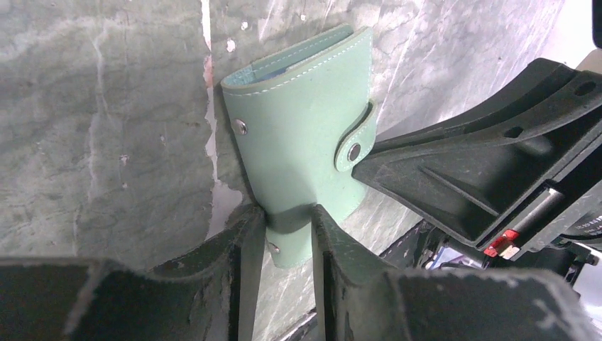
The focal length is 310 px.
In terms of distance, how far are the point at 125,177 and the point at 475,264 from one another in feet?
1.463

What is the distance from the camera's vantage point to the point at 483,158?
0.543ft

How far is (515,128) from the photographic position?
15.2cm

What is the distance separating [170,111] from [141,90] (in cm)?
1.1

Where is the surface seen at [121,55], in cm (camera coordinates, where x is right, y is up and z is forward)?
(-5.0, 3.3, 8.5)

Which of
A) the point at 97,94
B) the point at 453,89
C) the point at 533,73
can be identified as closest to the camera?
the point at 97,94

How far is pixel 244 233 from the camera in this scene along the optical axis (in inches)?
3.97

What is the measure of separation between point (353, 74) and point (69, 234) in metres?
0.121

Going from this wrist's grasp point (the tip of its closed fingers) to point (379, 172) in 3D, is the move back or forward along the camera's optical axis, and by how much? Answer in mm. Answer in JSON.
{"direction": "forward", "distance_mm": 28}

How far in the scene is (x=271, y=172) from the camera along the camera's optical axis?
0.413 feet

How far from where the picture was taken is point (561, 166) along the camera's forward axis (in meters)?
0.147

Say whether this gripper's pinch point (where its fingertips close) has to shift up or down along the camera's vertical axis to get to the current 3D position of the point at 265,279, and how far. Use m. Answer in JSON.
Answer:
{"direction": "down", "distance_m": 0.046}

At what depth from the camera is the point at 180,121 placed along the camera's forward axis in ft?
0.345

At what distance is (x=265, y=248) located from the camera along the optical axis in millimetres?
168

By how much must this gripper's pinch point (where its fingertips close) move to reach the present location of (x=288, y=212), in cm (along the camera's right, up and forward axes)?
(0.1, -0.1, -0.7)

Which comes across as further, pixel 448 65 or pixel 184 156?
pixel 448 65

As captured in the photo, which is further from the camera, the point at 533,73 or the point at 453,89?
the point at 453,89

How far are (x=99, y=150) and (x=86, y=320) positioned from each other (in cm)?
7.5

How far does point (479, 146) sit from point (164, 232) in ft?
0.506

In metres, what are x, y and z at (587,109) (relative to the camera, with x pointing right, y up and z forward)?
(0.127, 0.028, 0.134)

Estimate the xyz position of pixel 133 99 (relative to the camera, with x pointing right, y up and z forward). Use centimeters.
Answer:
(-5.0, 2.2, 9.2)

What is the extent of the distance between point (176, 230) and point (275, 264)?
63 millimetres

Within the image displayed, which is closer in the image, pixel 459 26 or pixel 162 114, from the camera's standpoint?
pixel 162 114

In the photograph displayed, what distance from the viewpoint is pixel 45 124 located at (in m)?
0.079

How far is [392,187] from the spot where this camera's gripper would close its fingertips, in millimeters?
69

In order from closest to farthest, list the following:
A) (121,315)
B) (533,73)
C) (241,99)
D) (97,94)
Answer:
(121,315) → (97,94) → (241,99) → (533,73)

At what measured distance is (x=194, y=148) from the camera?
4.45 inches
